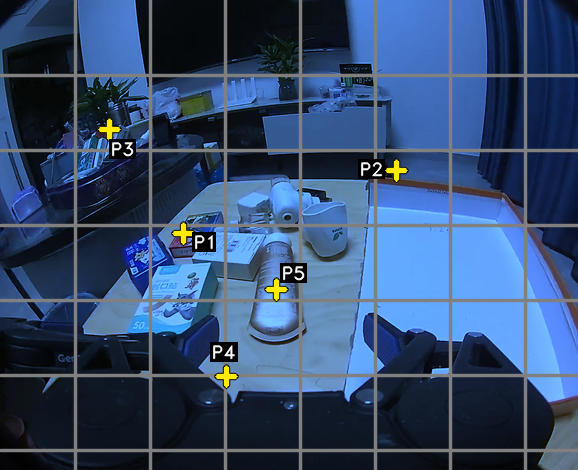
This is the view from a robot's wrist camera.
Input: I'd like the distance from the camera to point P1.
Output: 37.8 centimetres.
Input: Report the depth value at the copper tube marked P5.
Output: 26.4 centimetres.
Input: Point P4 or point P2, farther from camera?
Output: Point P2.
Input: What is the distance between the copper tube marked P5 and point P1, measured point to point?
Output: 19.7 centimetres.
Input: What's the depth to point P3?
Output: 56.4 centimetres.
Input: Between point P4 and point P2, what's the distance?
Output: 160.2 centimetres.
